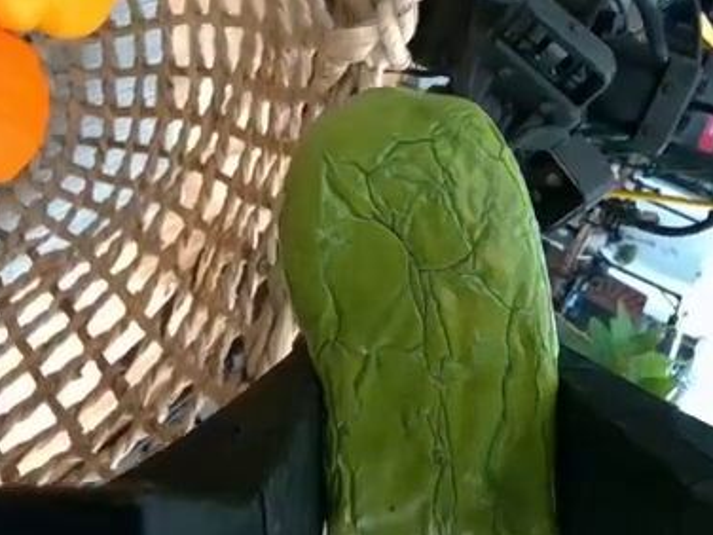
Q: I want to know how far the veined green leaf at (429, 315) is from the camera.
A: 3.4 inches.
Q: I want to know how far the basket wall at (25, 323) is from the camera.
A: 12.4 inches.
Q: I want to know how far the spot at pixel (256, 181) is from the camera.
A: 10.9 inches.
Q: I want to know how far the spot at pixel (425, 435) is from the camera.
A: 3.4 inches.
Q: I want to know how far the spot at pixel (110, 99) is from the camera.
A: 13.8 inches.
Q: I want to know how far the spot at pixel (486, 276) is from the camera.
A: 3.4 inches.
